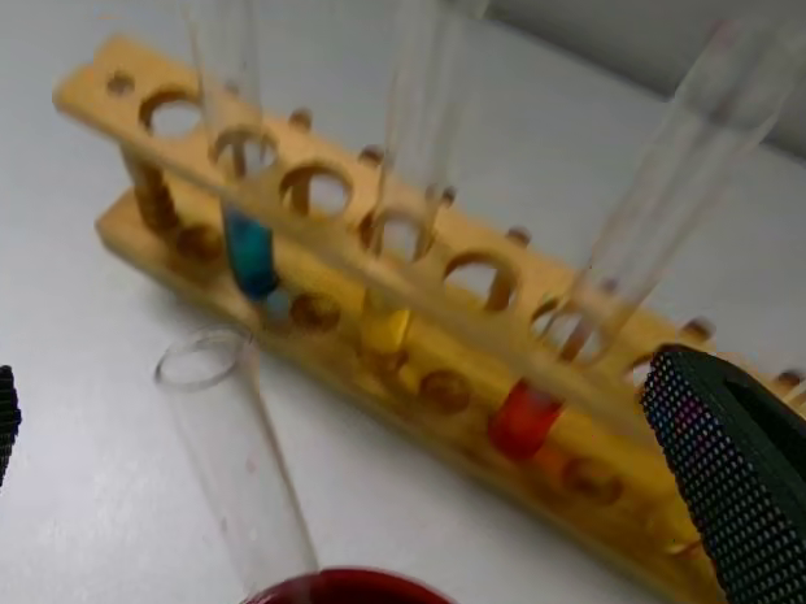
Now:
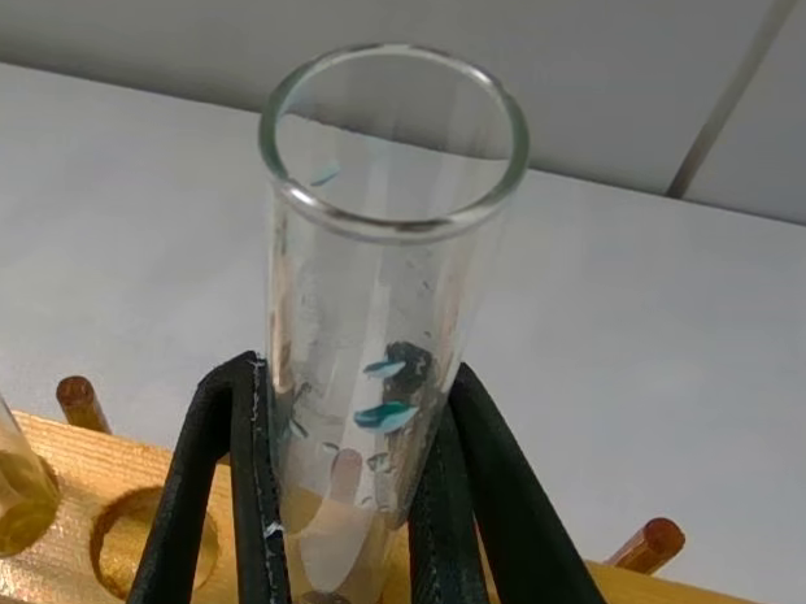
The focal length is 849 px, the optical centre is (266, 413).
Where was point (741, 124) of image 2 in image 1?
out of view
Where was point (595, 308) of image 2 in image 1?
out of view
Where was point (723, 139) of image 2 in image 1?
out of view
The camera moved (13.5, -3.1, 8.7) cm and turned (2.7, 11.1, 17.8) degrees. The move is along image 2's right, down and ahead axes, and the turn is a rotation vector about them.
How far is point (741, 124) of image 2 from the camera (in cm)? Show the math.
Match in image 1: out of view, so can't triangulate
Depth by eye ≈ 27.4 cm
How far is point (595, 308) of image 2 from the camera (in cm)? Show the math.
Match in image 1: out of view, so can't triangulate
Depth by eye ≈ 28.2 cm
